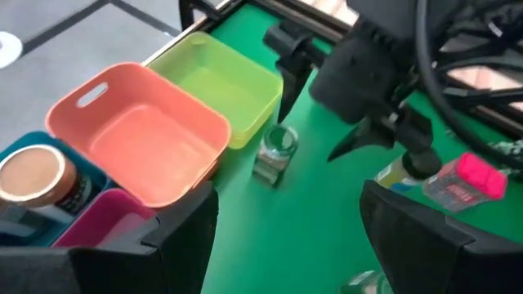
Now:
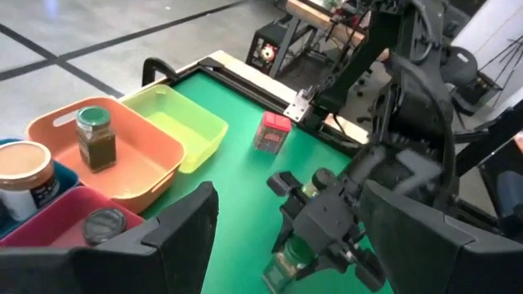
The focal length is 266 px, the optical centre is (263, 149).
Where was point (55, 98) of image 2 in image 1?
[115, 42]
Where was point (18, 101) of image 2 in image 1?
[84, 50]
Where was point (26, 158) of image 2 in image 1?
[36, 171]
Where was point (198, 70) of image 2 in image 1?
[246, 0]
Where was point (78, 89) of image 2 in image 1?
[131, 32]
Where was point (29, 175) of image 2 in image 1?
[44, 192]
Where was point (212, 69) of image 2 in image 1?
out of view
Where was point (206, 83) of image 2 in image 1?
[256, 17]
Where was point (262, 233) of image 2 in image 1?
[332, 225]
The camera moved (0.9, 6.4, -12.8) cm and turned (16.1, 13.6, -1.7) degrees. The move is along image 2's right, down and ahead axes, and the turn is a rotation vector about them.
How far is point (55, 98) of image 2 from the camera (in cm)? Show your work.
Same point in image 1: (115, 42)
Lens distortion: small
With the camera's turn undone = (115, 42) rotated by (-16.1, -13.6, 1.7) degrees = (38, 106)
Shift in x = 38 - 55 = -17 px
Pixels from centre = 38 - 263 = -225 px
Depth = (focal length · move right - pixels from centre · move ahead) / shift = (266 · 0.9 - (-225) · (-12.8)) / (-17) = (239.4 - 2880) / (-17) = -2640.6 / (-17) = 155.3 cm
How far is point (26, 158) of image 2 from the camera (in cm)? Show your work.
Same point in image 1: (36, 171)
Lens distortion: small
With the camera's turn undone = (36, 171) rotated by (-16.1, -13.6, 1.7) degrees = (-133, 260)
Shift in x = -133 - 26 = -159 px
Pixels from centre = -133 - 263 = -396 px
Depth = (focal length · move right - pixels from centre · move ahead) / shift = (266 · 0.9 - (-396) · (-12.8)) / (-159) = (239.4 - 5068.8) / (-159) = -4829.4 / (-159) = 30.4 cm
